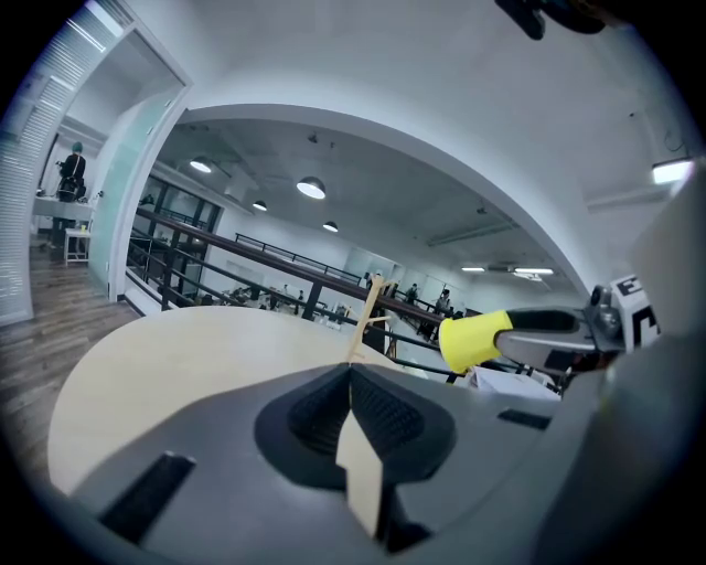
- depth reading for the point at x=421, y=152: 99.4 cm.
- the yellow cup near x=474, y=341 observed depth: 15.4 cm.
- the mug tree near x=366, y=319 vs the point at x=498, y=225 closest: The mug tree near x=366, y=319.
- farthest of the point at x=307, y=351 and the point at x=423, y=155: The point at x=423, y=155.
